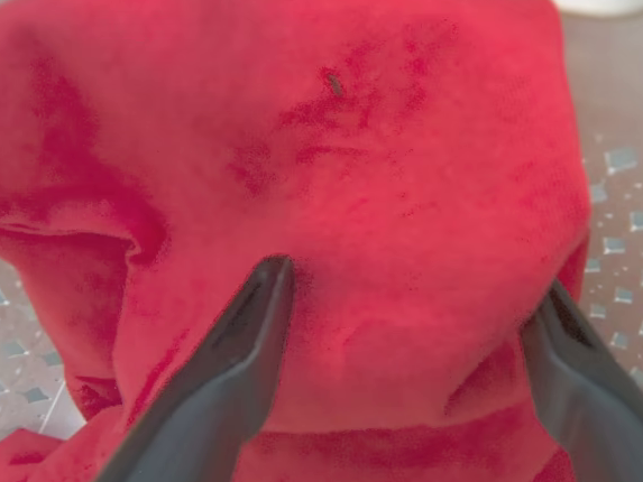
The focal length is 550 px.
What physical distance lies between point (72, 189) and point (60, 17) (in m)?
0.033

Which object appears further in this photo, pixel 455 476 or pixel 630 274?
pixel 630 274

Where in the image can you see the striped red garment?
(342, 141)

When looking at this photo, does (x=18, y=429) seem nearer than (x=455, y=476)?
No

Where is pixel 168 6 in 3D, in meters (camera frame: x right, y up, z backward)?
(-0.024, 0.037, -0.090)

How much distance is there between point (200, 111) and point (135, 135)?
1.5 cm

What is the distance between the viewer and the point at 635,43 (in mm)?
82

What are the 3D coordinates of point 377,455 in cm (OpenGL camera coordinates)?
(1.1, -4.3, -10.8)

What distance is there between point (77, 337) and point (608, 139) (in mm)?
129

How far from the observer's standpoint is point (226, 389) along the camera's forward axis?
0.248 ft

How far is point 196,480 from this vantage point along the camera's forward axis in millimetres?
67

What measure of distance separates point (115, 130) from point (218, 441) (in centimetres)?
6.1

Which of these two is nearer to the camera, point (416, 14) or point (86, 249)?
point (416, 14)

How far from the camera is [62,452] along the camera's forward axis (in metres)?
0.166

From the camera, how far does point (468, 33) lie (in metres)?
0.083

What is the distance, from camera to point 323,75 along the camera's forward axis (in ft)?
0.299

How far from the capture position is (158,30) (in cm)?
9.1

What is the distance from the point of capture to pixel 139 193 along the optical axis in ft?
0.372
